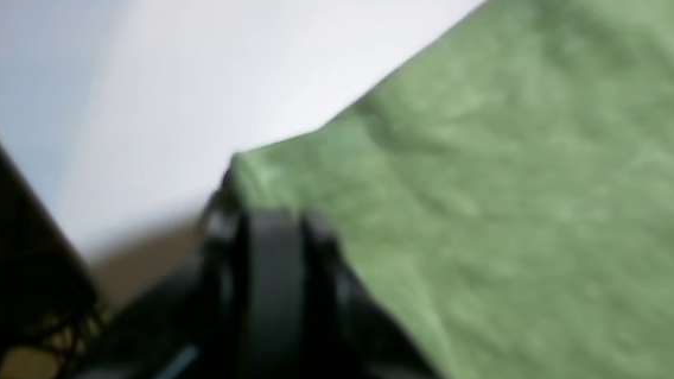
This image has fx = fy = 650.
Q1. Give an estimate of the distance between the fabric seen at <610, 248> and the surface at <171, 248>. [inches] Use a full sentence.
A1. A straight line from the fabric seen at <610, 248> to the surface at <171, 248> would be 5.8 in long.

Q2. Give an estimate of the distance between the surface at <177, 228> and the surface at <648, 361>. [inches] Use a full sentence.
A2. A straight line from the surface at <177, 228> to the surface at <648, 361> would be 6.3 in long.

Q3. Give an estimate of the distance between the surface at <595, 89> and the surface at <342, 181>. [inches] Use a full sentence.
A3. A straight line from the surface at <595, 89> to the surface at <342, 181> would be 4.2 in long.

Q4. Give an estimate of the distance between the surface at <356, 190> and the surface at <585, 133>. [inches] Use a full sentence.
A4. A straight line from the surface at <356, 190> to the surface at <585, 133> would be 3.6 in long.

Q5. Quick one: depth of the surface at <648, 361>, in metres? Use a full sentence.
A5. Relative to the camera, the surface at <648, 361> sits at a depth of 0.220 m.

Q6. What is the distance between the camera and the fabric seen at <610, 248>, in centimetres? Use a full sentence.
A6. The fabric seen at <610, 248> sits 22.8 cm from the camera.

